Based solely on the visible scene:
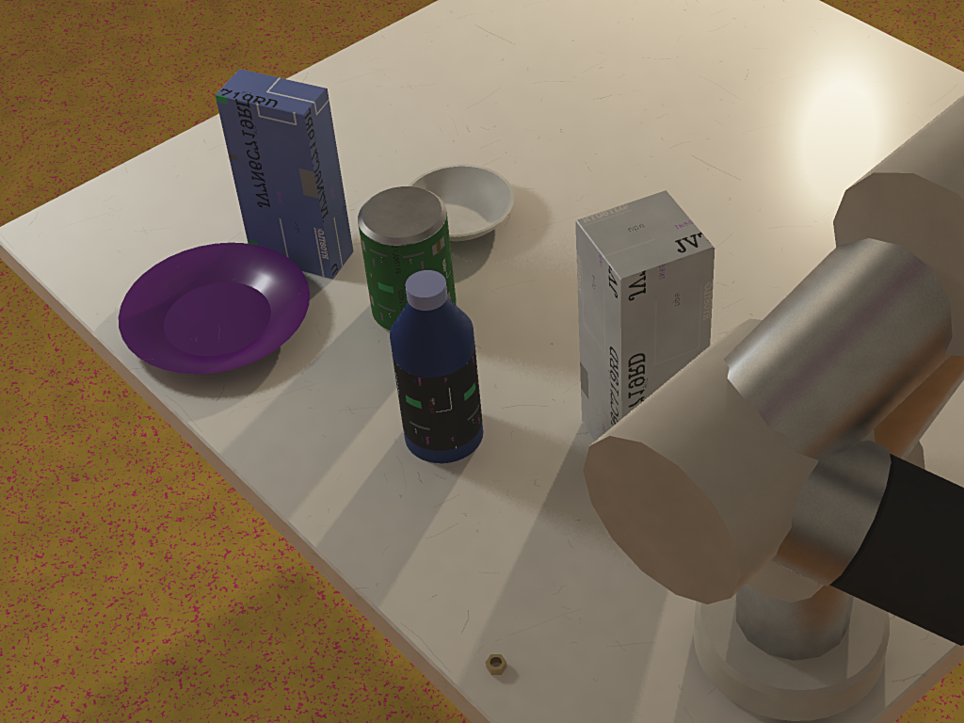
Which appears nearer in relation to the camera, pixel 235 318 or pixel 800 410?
pixel 800 410

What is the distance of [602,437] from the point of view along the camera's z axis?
0.802 m

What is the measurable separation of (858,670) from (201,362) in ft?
1.970

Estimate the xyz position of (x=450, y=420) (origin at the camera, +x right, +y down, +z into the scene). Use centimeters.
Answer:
(-2.4, 4.5, 124.6)

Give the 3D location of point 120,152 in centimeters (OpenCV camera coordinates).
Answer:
(-66.1, -38.4, 295.9)

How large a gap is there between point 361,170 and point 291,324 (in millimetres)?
233

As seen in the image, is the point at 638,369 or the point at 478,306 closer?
the point at 638,369

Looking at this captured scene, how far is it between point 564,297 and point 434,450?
216mm

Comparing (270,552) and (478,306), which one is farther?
(270,552)

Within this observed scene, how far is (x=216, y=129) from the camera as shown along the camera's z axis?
5.297ft

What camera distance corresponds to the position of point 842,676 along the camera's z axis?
1.076 m

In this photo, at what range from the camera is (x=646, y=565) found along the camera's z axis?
83.2cm

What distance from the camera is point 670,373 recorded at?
3.904 ft

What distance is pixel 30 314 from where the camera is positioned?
104.68 inches

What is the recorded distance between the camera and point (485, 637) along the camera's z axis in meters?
1.159

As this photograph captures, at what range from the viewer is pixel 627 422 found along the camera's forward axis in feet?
2.600

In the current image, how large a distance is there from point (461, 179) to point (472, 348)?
1.091 ft
